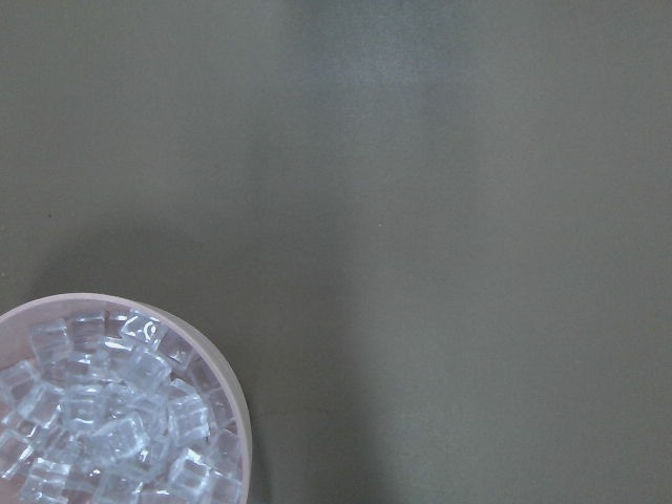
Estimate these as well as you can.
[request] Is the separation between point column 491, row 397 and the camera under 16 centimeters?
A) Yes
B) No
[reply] B
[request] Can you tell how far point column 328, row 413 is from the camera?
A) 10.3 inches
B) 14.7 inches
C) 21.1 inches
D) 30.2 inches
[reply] B
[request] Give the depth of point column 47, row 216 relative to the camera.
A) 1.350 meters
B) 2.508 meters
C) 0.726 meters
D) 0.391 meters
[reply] D
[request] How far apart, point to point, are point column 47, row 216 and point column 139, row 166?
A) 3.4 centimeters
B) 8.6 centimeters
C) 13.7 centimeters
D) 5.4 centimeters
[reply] B
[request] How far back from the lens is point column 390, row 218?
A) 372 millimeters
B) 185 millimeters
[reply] A
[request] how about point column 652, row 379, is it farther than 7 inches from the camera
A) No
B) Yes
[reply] B
